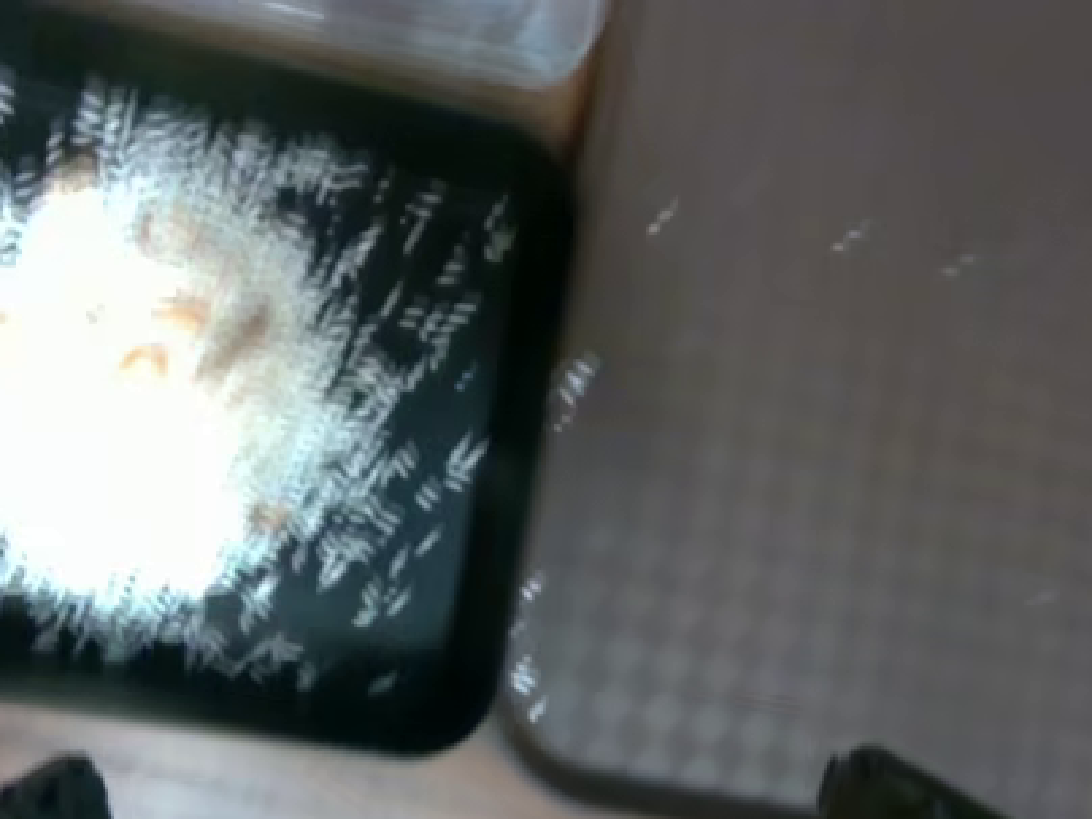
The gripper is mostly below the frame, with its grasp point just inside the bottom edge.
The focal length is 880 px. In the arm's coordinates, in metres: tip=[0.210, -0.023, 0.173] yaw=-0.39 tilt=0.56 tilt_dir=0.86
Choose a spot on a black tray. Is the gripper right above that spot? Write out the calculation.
Black tray: pixel (390, 690)
Going straight down, the gripper lands at: (343, 634)
Error right in the image ≈ 0.015 m
Error up in the image ≈ -0.018 m
Image right, in the arm's axes = (cos(yaw), sin(yaw)) = (cos(-0.39), sin(-0.39)) = (0.925, -0.380)
Image up, in the arm's axes = (-sin(yaw), cos(yaw)) = (0.380, 0.925)
Move = error right × image right + error up × image up = 0.015 × (0.925, -0.380) + (-0.018) × (0.380, 0.925) = (0.007, -0.022) m
New position = tip + move = (0.210, -0.023) + (0.007, -0.022) = (0.217, -0.045) m
Distance to move = √(0.007² + (-0.022)²) = 0.023 m
Lined up (within 0.02 m)? 0.023 ≥ 0.02, so no
